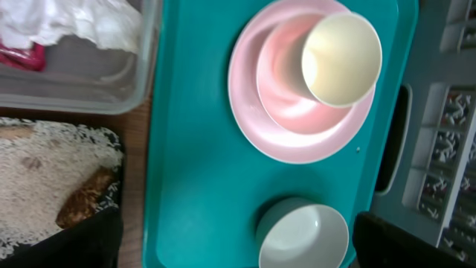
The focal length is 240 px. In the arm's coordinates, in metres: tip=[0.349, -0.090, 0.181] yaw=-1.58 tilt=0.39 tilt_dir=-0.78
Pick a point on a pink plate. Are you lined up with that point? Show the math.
Pink plate: pixel (291, 147)
Where the gripper would land: (192, 135)
Offset right in the image: about 0.120 m
Offset up in the image: about -0.018 m
Image right, in the arm's axes = (cos(yaw), sin(yaw)) = (cos(-1.58), sin(-1.58)) = (-0.009, -1.000)
Image up, in the arm's axes = (-sin(yaw), cos(yaw)) = (1.000, -0.009)
Move = offset right * image right + offset up * image up = 0.120 * (-0.009, -1.000) + (-0.018) * (1.000, -0.009) = (-0.019, -0.120) m
Target = tip + move = (0.349, -0.090) + (-0.019, -0.120) = (0.330, -0.210) m
Length of the move = sqrt((-0.019)^2 + (-0.120)^2) = 0.121 m
Lined up (within 0.02 m)? 0.121 >= 0.02, so no
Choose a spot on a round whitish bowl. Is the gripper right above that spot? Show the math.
Round whitish bowl: pixel (303, 230)
Where the gripper would land: (192, 135)
Offset right in the image: about 0.148 m
Offset up in the image: about -0.141 m
Image right, in the arm's axes = (cos(yaw), sin(yaw)) = (cos(-1.58), sin(-1.58)) = (-0.009, -1.000)
Image up, in the arm's axes = (-sin(yaw), cos(yaw)) = (1.000, -0.009)
Move = offset right * image right + offset up * image up = 0.148 * (-0.009, -1.000) + (-0.141) * (1.000, -0.009) = (-0.142, -0.147) m
Target = tip + move = (0.349, -0.090) + (-0.142, -0.147) = (0.207, -0.237) m
Length of the move = sqrt((-0.142)^2 + (-0.147)^2) = 0.204 m
Lined up (within 0.02 m)? 0.204 >= 0.02, so no
